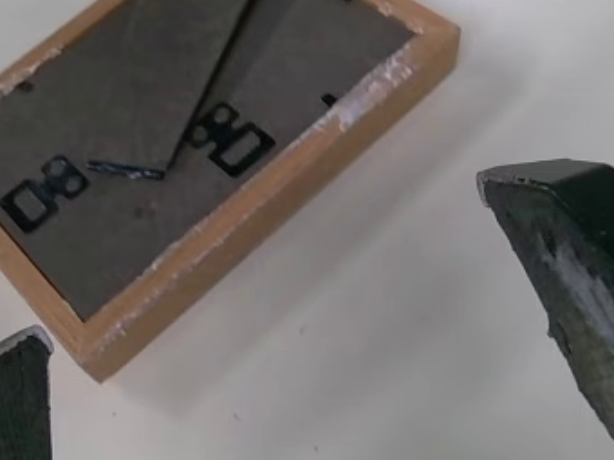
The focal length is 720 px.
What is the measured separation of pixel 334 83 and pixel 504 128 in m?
0.052

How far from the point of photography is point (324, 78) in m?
0.225

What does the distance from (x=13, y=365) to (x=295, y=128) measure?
0.139m

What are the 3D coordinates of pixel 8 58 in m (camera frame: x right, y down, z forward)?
(-0.122, -0.071, 0.278)

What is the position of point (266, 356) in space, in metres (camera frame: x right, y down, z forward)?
(-0.012, 0.036, 0.201)

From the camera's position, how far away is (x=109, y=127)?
0.735ft

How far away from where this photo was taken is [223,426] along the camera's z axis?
19.3 centimetres

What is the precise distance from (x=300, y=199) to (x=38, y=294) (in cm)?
8.3

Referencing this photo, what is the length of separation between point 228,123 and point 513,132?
8.5 cm

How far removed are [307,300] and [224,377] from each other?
32 mm

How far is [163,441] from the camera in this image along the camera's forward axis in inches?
7.56

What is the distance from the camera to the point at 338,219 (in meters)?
0.217

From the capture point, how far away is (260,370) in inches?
7.86

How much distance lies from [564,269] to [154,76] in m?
0.176

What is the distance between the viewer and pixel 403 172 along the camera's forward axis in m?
0.221

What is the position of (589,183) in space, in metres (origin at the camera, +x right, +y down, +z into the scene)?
(0.030, -0.005, 0.082)

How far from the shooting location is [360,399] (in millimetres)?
196

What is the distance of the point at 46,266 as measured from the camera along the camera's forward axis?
7.99 inches
